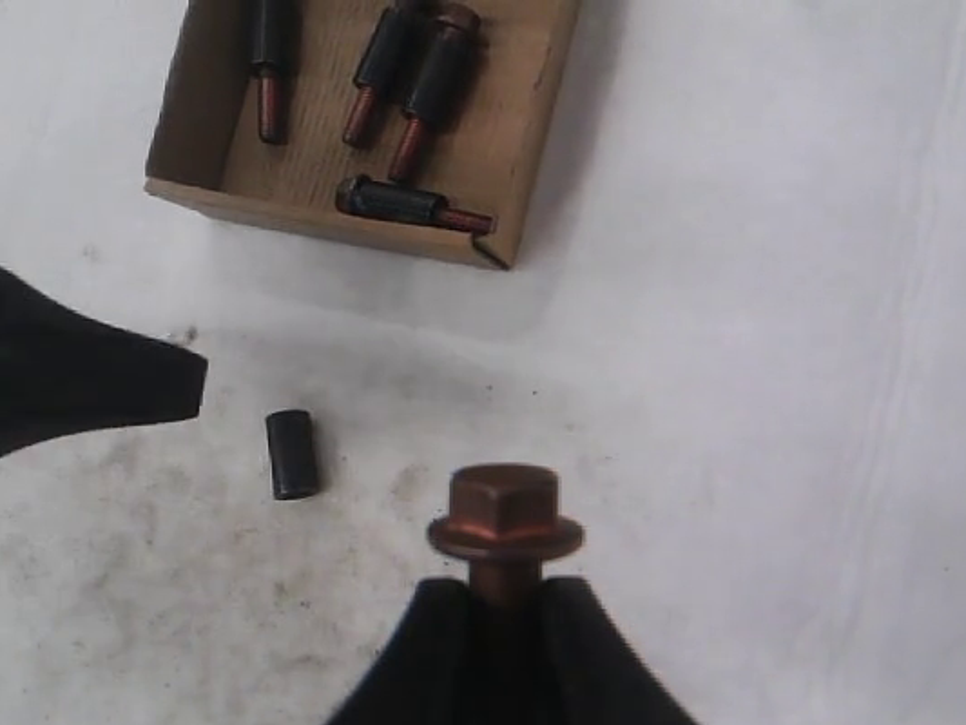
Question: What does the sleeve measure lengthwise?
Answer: Looks like 3.7 centimetres.

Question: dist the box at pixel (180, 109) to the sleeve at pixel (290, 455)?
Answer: Somewhere around 15.7 centimetres.

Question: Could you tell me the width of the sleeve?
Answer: About 1.8 centimetres.

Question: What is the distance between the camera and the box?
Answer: Looks like 37.9 centimetres.

